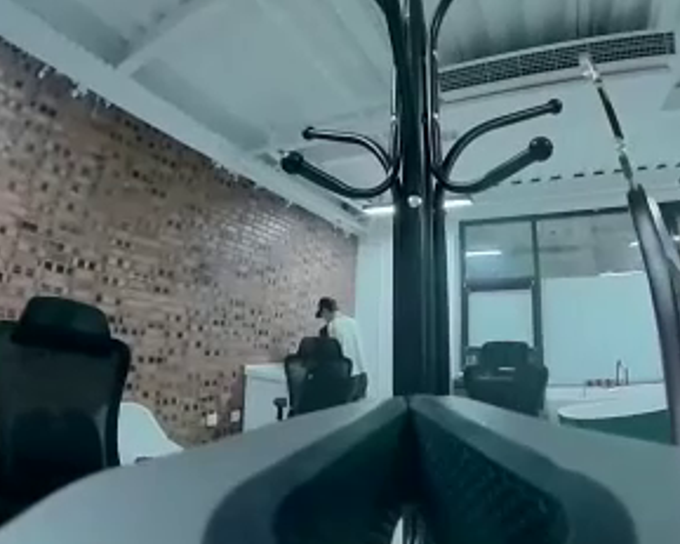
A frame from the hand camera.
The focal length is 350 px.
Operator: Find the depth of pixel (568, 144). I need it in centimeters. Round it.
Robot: Somewhere near 422cm.
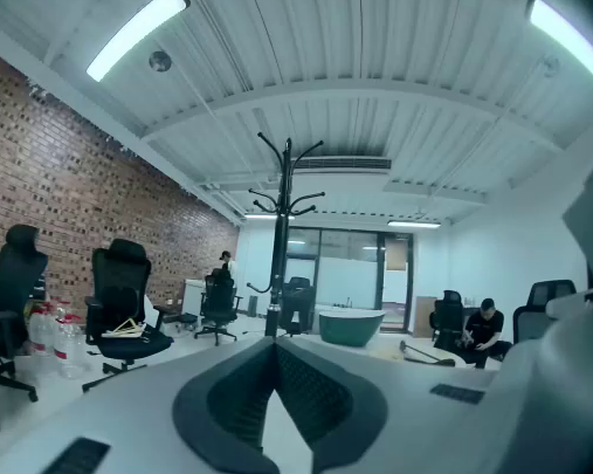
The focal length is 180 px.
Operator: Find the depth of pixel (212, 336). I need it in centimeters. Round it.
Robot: Somewhere near 375cm.
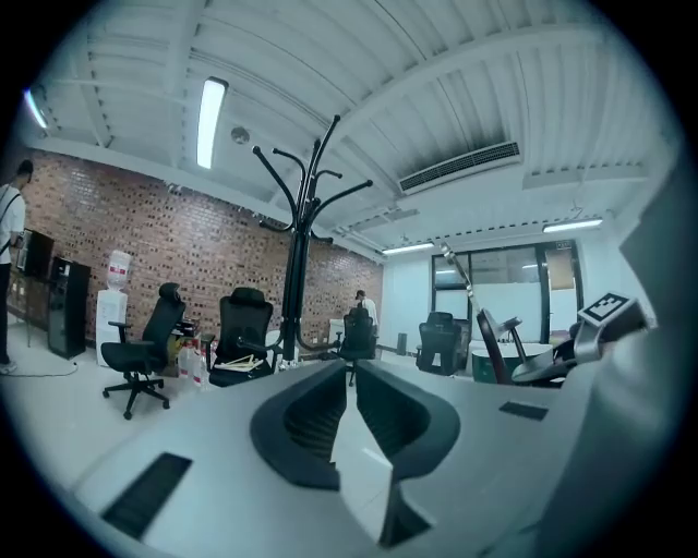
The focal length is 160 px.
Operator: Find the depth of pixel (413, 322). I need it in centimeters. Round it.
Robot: Somewhere near 619cm.
